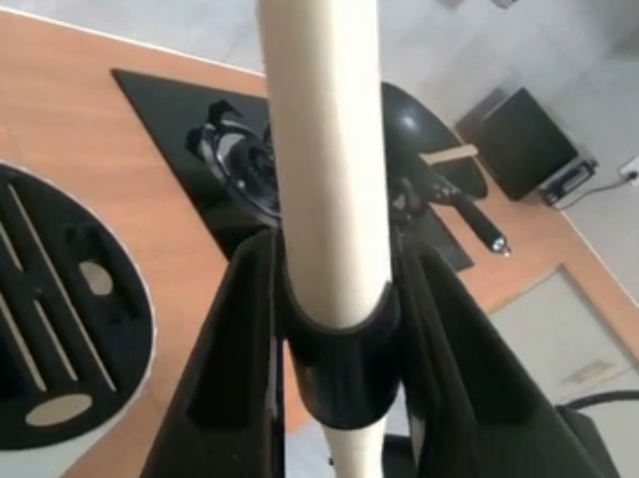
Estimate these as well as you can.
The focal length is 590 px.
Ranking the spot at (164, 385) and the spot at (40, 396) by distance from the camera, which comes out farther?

The spot at (164, 385) is further.

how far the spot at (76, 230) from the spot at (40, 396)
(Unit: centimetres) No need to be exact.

Just about 9 cm.

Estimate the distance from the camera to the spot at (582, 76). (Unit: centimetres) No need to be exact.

Approximately 197 cm.

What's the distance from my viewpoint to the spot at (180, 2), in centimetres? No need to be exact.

Estimated at 88 cm.

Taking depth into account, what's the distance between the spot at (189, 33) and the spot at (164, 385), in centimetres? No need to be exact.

Around 63 cm, point to point.

